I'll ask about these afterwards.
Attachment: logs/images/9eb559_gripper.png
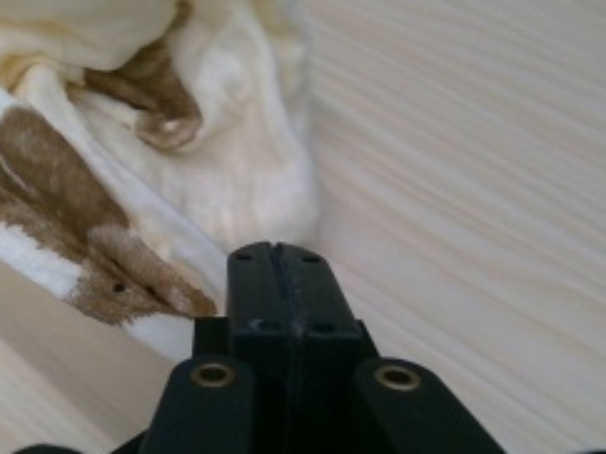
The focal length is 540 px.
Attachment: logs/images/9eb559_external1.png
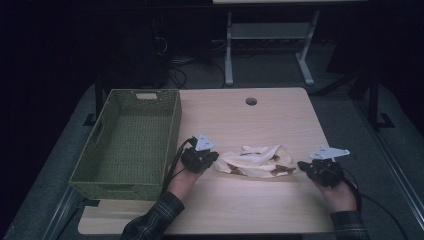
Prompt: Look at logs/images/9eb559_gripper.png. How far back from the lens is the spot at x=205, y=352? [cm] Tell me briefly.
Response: 8.0 centimetres from the camera.

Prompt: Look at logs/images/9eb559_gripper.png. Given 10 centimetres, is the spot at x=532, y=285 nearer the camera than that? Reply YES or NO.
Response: NO

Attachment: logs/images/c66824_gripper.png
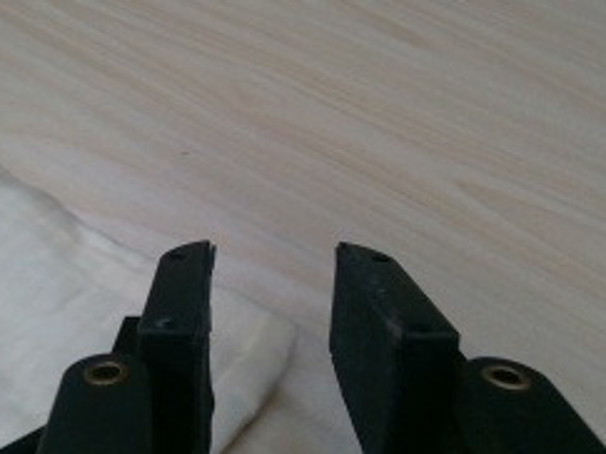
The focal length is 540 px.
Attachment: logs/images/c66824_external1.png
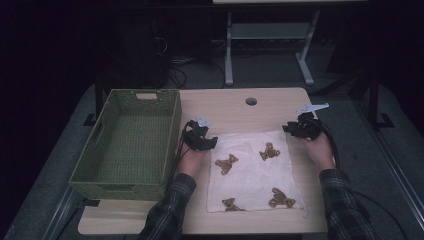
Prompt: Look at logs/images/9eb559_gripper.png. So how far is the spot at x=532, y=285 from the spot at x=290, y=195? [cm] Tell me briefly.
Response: Best guess: 8.7 centimetres.

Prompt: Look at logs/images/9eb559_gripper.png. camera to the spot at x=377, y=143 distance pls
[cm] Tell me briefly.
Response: Approximately 20.0 centimetres.

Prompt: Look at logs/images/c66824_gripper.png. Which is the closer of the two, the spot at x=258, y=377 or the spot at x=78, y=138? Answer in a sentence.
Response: Pretty sure it's the spot at x=258, y=377.

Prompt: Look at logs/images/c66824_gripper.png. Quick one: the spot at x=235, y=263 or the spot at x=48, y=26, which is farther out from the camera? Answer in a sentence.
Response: The more distant is the spot at x=48, y=26.

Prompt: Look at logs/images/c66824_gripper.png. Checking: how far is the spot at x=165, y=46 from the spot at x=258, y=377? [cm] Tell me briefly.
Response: About 13.3 centimetres, straight-line.

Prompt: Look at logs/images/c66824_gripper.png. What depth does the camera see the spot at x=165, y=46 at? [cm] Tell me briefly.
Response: Approximately 20.5 centimetres.

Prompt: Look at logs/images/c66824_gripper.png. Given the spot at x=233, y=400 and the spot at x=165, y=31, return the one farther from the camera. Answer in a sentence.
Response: The spot at x=165, y=31 is the farther one.

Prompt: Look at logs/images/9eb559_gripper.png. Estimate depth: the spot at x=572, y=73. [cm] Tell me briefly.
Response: Depth: 24.2 centimetres.

